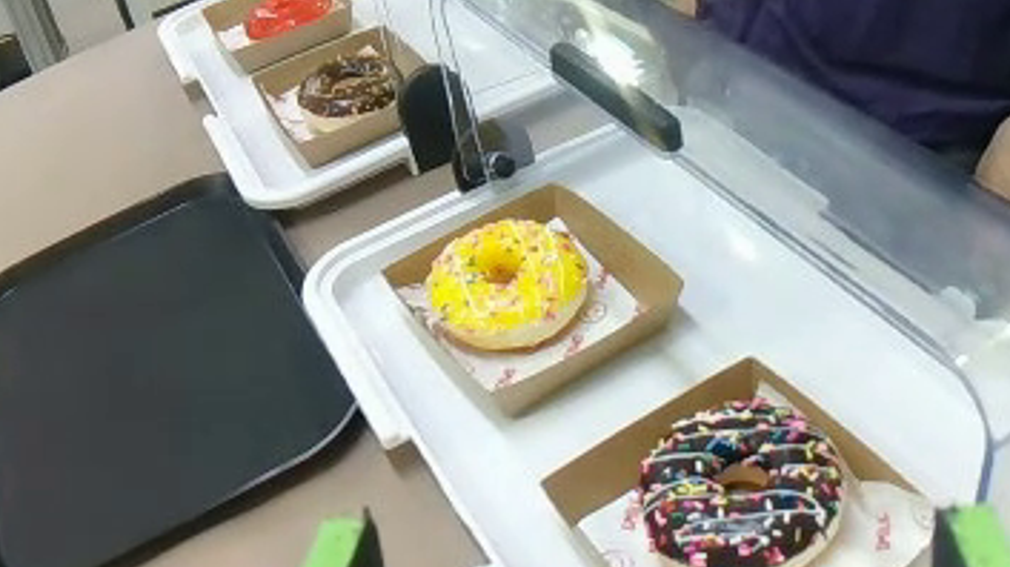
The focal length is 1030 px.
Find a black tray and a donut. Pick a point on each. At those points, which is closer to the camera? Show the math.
Black tray: pixel (147, 370), depth ~ 62.4 cm
Donut: pixel (751, 528), depth ~ 42.5 cm
Depths: 42.5 < 62.4
Answer: donut
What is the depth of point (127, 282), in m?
0.706
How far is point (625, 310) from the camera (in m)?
0.598
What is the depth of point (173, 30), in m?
1.014
